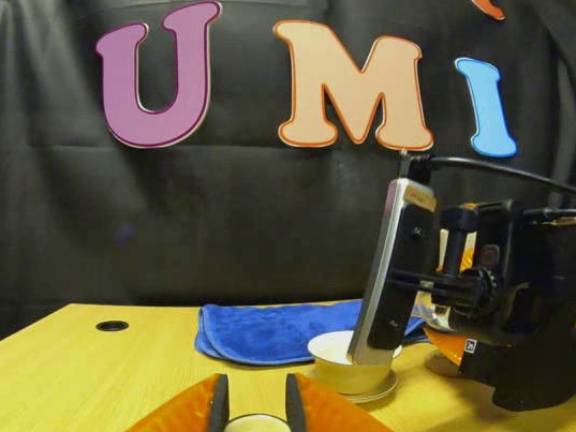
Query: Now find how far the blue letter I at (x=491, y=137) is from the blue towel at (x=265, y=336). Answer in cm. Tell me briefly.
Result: Roughly 72 centimetres in a straight line.
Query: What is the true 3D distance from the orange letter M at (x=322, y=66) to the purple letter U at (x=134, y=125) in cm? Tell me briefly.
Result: Approximately 38 centimetres.
